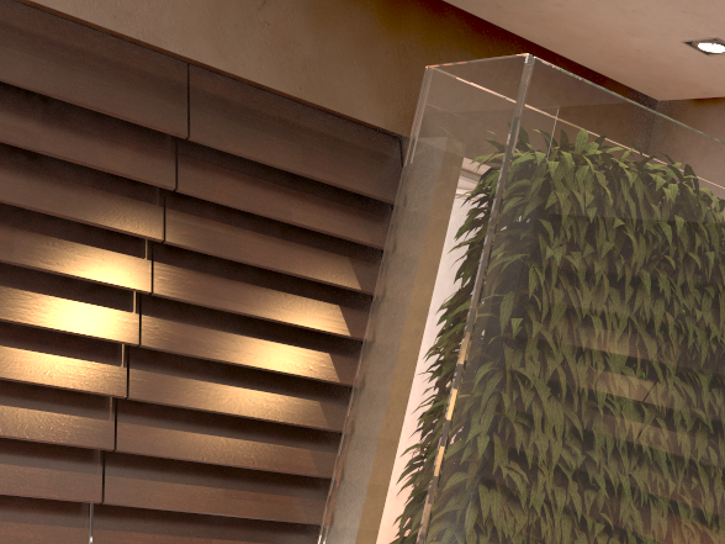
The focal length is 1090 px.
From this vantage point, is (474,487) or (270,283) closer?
(474,487)

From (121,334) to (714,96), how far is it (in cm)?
269

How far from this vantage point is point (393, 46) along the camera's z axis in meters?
4.46

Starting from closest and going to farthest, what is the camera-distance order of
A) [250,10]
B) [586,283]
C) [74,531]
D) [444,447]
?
[444,447] < [586,283] < [74,531] < [250,10]

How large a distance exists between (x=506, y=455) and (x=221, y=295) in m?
2.00

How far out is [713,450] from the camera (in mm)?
2636

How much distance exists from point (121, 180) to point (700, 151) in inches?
84.7

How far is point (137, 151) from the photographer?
389cm

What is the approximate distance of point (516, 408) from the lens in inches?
89.7

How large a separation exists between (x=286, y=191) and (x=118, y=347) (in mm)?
867

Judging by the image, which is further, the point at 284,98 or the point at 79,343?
the point at 284,98

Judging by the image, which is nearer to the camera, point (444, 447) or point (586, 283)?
point (444, 447)

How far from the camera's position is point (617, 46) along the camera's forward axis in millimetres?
4318

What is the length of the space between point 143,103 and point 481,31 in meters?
1.58

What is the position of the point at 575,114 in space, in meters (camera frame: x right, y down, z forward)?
(0.45, -0.33, 2.30)

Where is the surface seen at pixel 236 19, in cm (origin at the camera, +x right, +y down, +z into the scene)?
(-46, -93, 408)

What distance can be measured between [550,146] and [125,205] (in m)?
2.02

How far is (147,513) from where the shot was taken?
13.3 feet

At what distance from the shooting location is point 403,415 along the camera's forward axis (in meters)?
2.29

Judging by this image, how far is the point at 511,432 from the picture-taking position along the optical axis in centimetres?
228

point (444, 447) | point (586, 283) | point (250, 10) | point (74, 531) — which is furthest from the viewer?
point (250, 10)

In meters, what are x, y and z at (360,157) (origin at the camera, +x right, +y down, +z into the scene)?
(-0.01, -0.46, 4.42)

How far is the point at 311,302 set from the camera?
4.32 metres
